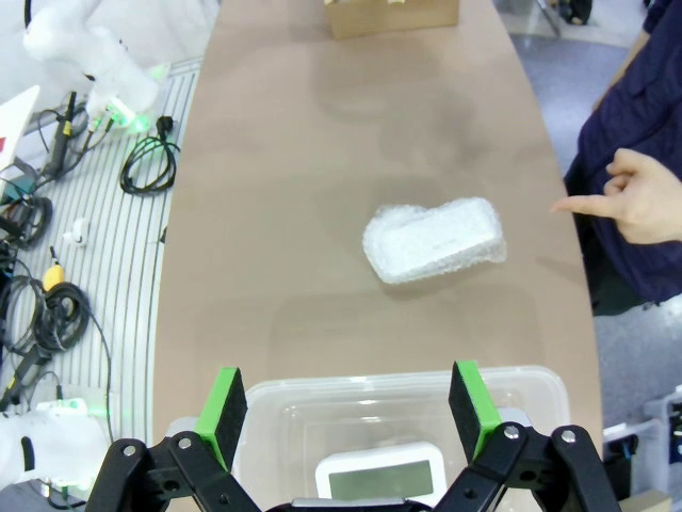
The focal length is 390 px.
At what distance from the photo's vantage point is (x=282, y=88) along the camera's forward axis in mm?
615

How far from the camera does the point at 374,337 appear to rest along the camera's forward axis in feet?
1.529

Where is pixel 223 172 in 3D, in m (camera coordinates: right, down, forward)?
(-0.184, -0.143, 0.575)

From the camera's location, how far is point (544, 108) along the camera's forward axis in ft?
5.185

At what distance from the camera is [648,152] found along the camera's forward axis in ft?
1.361

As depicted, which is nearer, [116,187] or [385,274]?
[385,274]

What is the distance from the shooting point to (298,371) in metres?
0.465

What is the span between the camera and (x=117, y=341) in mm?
656

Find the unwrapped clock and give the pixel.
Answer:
[383,472]

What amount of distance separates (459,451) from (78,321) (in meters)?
0.737

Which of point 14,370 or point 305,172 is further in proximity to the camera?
point 14,370

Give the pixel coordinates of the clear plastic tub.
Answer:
[273, 403]

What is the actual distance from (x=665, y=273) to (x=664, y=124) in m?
0.236

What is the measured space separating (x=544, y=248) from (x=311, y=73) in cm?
46.9

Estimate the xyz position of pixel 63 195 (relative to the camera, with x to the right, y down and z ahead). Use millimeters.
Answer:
(-711, -175, 802)

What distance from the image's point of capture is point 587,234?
2.123ft

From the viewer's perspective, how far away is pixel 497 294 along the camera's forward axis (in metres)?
0.461

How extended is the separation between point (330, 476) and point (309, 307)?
20.9cm
